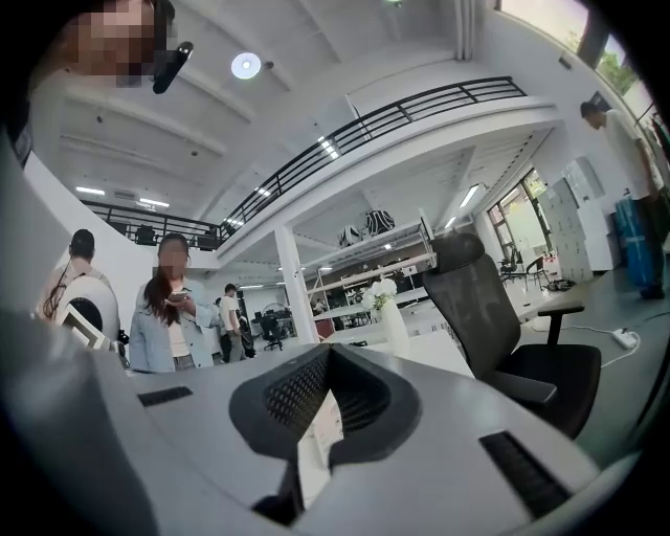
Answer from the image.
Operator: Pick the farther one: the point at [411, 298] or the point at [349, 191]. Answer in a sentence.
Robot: I'd go with the point at [349, 191].
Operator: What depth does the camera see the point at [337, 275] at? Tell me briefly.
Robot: 695 centimeters.
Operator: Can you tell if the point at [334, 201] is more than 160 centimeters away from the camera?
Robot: yes
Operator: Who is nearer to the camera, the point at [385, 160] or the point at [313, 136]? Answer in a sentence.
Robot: That would be the point at [385, 160].
